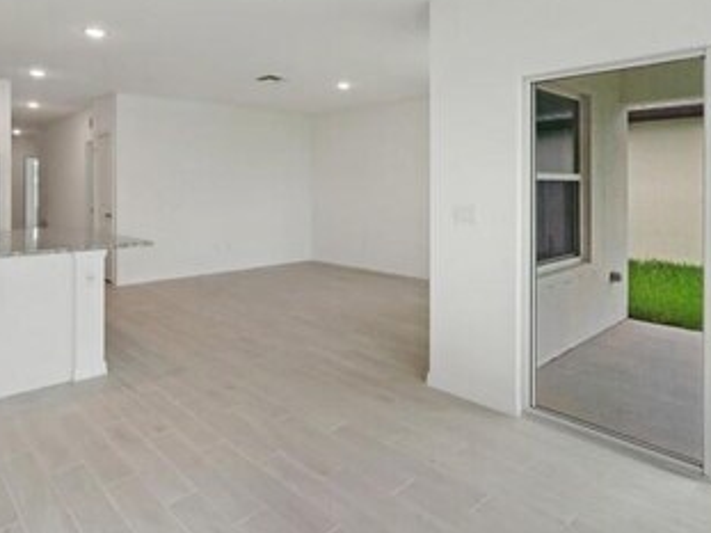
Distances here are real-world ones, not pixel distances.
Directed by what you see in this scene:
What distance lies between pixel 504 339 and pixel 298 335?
215cm

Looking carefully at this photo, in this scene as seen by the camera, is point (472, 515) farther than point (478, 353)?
No

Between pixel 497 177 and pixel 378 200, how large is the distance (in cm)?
494

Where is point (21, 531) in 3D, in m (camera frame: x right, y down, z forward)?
(-1.34, 1.02, 2.22)

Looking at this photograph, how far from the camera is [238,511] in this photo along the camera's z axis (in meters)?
2.38

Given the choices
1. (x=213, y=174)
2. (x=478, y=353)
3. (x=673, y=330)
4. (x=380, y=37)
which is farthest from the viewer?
(x=213, y=174)

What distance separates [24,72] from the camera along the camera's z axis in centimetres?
524

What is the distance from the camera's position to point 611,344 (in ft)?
10.5

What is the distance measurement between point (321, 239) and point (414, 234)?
2084 millimetres

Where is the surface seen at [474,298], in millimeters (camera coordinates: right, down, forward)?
(755, 159, 3369)

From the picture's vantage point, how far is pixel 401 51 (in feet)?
15.1

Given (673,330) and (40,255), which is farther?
(40,255)

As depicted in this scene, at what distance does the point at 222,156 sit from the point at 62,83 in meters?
2.49

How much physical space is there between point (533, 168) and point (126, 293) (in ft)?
17.6

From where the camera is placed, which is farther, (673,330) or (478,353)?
(478,353)

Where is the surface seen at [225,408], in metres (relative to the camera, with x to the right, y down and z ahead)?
(-0.82, 0.83, 3.34)

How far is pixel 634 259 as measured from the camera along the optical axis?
297 cm

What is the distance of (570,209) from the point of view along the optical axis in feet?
10.6

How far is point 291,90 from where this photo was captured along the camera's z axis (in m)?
6.53

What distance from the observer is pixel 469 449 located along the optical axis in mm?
2921

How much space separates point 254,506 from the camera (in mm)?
2410

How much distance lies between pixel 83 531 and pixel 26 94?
6.63m

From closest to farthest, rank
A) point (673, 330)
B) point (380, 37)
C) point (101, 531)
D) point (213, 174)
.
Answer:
point (101, 531) → point (673, 330) → point (380, 37) → point (213, 174)
